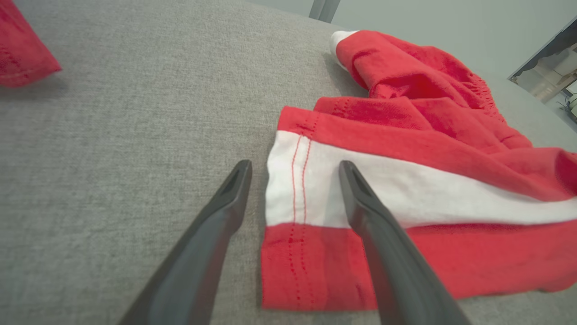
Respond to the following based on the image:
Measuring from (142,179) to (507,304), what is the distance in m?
0.202

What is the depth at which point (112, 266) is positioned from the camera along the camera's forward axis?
0.074m

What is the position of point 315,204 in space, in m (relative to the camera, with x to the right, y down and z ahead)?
(0.012, 0.022, 0.098)

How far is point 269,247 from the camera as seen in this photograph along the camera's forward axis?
0.089 m

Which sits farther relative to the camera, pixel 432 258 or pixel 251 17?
pixel 251 17

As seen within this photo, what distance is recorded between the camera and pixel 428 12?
0.634 m

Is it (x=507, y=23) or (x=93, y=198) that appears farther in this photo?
(x=507, y=23)

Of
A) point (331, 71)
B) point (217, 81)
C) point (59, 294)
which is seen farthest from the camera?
point (331, 71)

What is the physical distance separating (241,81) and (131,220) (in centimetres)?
10.5

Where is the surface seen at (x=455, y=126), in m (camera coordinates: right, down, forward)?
(0.095, -0.016, 0.121)

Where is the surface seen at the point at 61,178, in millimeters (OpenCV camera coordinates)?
(-92, 10, 84)

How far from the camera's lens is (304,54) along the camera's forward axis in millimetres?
202

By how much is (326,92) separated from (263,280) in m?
0.138

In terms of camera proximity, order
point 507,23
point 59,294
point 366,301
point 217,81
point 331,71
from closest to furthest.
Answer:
point 59,294 → point 366,301 → point 217,81 → point 331,71 → point 507,23

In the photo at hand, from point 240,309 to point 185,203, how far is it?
4.7 cm

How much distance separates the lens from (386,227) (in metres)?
0.070

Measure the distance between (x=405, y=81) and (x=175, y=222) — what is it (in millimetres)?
154

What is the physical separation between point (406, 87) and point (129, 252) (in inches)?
6.78

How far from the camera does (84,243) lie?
75mm

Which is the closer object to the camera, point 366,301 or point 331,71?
point 366,301

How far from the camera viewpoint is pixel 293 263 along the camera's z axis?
0.087 meters

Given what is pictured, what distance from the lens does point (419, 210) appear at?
98 mm

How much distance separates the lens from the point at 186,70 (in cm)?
14.1
